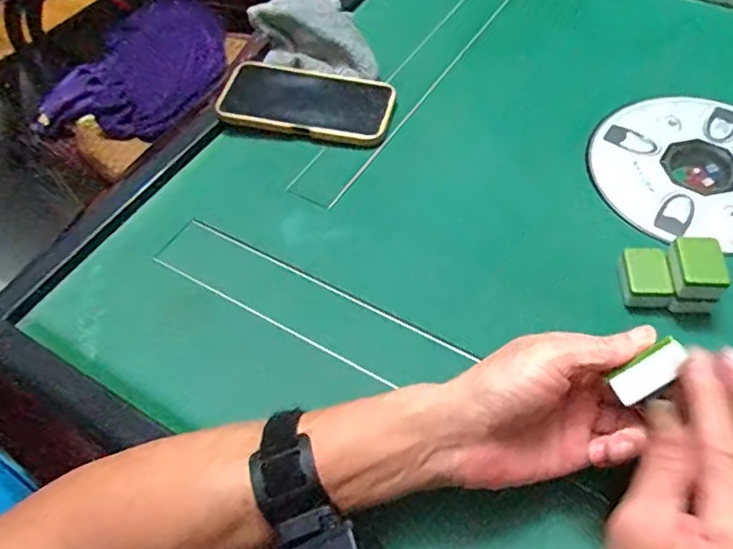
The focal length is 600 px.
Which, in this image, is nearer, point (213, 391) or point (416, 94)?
point (213, 391)

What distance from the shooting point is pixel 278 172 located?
58.2cm

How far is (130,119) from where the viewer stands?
1.069 m

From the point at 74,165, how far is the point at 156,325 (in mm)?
724

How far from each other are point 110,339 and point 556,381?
36.1 centimetres

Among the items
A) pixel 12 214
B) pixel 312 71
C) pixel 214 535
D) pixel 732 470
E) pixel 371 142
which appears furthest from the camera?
pixel 12 214

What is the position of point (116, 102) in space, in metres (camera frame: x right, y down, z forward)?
(-0.429, -0.296, 1.060)

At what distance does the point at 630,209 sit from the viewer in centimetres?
50.9

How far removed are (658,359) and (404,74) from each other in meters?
0.432

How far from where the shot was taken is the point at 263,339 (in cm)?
51.8

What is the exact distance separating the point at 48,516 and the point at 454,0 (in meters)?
0.647

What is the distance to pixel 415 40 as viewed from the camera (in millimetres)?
672

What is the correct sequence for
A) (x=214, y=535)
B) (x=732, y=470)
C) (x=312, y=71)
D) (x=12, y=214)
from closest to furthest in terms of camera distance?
(x=732, y=470) → (x=214, y=535) → (x=312, y=71) → (x=12, y=214)

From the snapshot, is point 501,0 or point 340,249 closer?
point 340,249

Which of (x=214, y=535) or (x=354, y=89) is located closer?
(x=214, y=535)

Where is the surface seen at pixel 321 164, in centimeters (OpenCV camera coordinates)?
(-4.3, -10.7, 58.7)

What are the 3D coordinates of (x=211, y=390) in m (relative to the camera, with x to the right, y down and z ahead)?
(-0.128, 0.096, 0.513)

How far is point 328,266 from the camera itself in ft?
1.775

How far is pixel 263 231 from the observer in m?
0.553

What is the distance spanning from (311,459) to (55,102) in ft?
3.197

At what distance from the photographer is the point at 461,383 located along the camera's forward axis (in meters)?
0.339

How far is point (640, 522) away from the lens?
0.270 m

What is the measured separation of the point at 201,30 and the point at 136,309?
731mm
